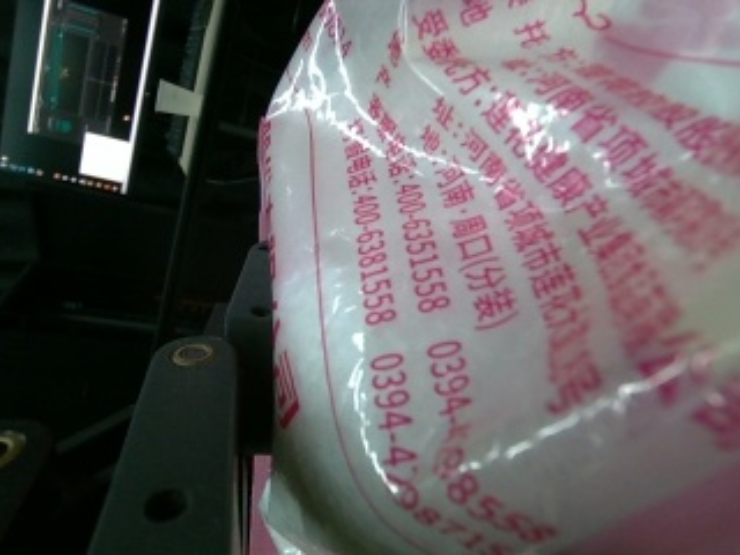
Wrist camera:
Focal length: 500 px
depth at the spot at pixel (107, 144)	1.94 metres
estimated 3D distance, the spot at pixel (139, 160) to the spot at pixel (24, 403)	1.04 metres
dist the spot at pixel (139, 424) to the spot at pixel (107, 144)	2.21 metres
the spot at pixel (139, 424) depth estimate	0.06 metres
the spot at pixel (139, 160) camera distance	2.00 metres
distance camera to the spot at pixel (24, 403)	1.80 metres
